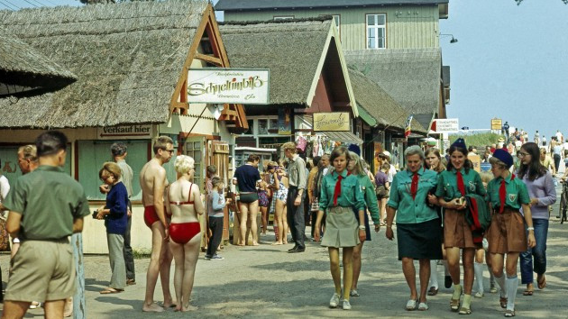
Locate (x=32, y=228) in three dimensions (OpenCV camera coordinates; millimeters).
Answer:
(-1852, 509, 6915)

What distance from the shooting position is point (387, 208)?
34.8 ft

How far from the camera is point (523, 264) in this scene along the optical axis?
11.3m

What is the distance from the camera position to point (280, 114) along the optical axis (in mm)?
25829

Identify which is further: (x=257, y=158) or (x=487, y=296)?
(x=257, y=158)

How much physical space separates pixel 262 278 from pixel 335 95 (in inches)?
735

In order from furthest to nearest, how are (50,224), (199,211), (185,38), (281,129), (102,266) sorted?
1. (281,129)
2. (185,38)
3. (102,266)
4. (199,211)
5. (50,224)

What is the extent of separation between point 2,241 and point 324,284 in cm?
429

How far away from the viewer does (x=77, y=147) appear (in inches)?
687

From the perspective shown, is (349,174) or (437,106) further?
(437,106)

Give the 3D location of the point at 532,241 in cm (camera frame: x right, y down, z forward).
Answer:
(272, 90, 1025)

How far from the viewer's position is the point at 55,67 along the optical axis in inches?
547

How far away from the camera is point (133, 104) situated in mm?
16892

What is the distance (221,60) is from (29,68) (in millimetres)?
7387

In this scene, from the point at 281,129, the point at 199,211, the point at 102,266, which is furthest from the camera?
the point at 281,129

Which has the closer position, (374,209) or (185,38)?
(374,209)

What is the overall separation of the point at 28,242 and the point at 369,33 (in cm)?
4838

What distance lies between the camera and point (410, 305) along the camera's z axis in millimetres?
10170

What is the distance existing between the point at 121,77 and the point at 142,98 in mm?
1055

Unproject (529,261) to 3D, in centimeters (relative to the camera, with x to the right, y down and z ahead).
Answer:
(298, 124, 1137)

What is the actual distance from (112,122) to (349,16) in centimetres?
3906

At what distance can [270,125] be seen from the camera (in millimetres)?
26454

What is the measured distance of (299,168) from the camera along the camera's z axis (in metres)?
17.2
